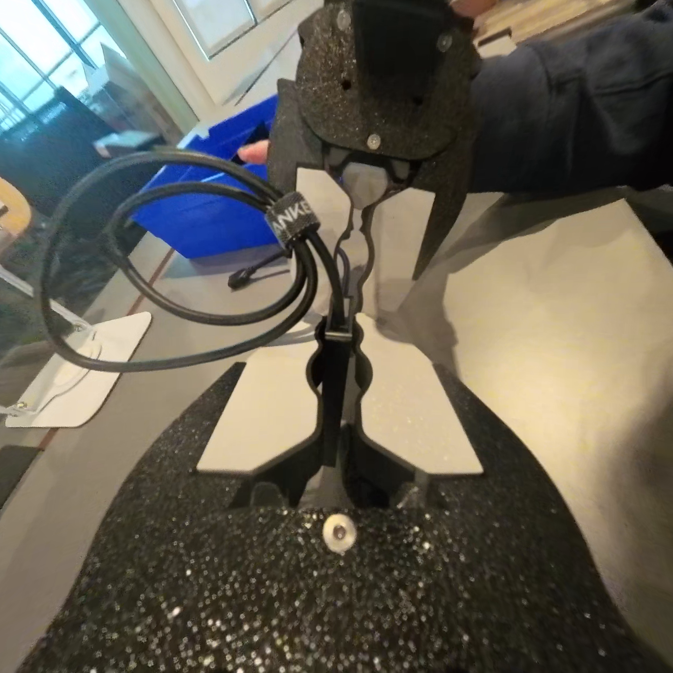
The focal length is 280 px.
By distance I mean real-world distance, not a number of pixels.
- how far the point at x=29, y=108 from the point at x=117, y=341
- ~602.1 cm.
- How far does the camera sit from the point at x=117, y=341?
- ~40.3 cm.
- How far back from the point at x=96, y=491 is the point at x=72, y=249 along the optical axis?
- ~254.8 cm.
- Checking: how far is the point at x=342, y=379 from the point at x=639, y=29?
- ~27.3 cm.
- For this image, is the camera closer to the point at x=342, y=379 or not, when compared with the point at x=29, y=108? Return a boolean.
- True
